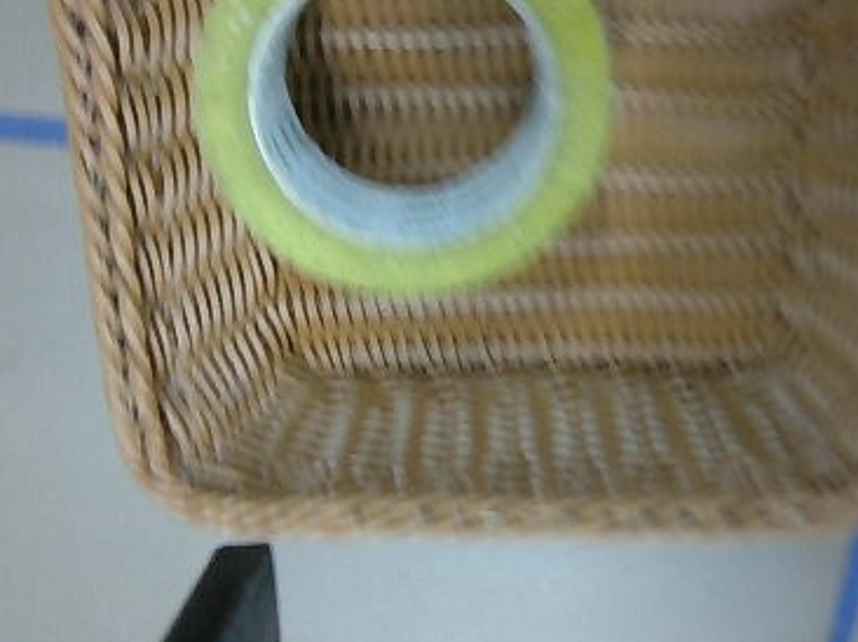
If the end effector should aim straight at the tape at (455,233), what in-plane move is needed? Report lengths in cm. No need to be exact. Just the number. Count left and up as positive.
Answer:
(+3, +3)
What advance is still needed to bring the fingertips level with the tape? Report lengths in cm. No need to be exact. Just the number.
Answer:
16
